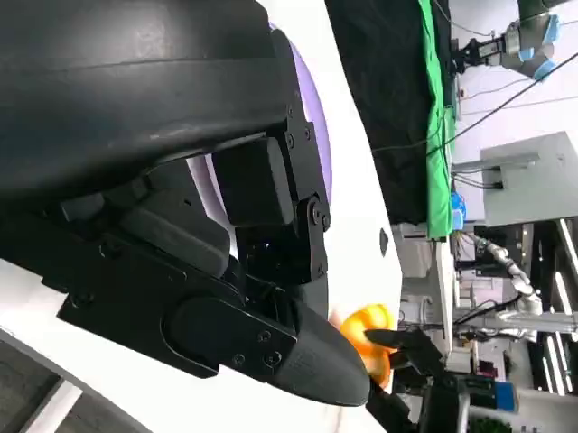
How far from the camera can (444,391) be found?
0.297 m

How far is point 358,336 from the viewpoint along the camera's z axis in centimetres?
37.5

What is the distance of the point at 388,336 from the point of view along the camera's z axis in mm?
366

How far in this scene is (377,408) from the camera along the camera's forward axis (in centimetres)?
30.9

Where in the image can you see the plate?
[313, 100]

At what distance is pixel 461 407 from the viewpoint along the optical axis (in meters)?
0.285

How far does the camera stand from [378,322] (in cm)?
40.0

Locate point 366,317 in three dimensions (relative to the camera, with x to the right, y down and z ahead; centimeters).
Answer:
(8.0, 11.1, 39.4)

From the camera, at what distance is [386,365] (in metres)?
0.367

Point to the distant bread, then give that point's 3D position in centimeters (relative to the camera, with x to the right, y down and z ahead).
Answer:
[369, 324], at (8.3, 11.8, 39.1)

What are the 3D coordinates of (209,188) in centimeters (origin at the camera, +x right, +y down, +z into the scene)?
(-5.5, -1.9, 23.5)

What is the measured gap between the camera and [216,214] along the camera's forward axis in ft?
0.781
